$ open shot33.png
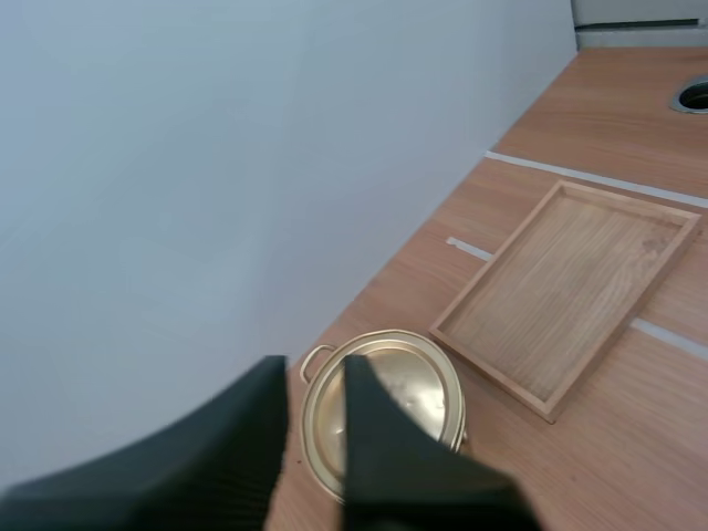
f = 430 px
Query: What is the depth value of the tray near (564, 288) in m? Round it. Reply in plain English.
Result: The camera's distance to the tray near (564, 288) comes out to 0.47 meters.
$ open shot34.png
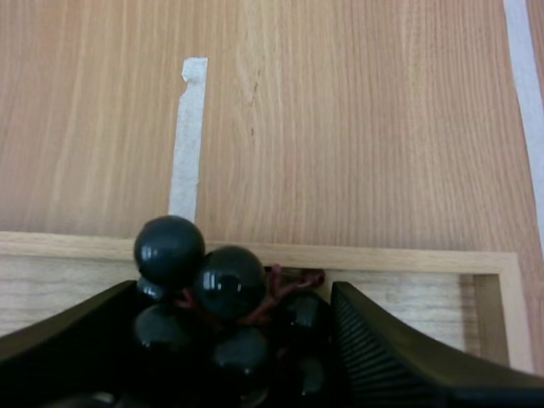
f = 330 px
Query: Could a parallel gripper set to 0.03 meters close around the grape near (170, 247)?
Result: yes
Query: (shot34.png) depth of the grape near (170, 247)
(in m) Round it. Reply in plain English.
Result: In camera coordinates, the grape near (170, 247) has a depth of 0.09 meters.
